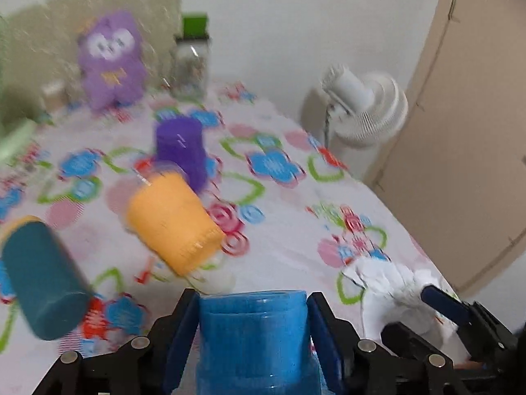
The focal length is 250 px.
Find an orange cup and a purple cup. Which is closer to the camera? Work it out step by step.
Orange cup: at (175, 227), depth ≈ 19.0 cm
Purple cup: at (179, 149), depth ≈ 23.4 cm
Depths: 19.0 < 23.4
Answer: orange cup
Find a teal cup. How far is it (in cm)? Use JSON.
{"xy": [41, 276], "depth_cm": 14.1}
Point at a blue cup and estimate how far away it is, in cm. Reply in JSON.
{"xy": [257, 370], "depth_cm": 8.7}
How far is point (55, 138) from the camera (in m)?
0.34
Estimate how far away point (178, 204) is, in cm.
19.6
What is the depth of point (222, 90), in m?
0.51
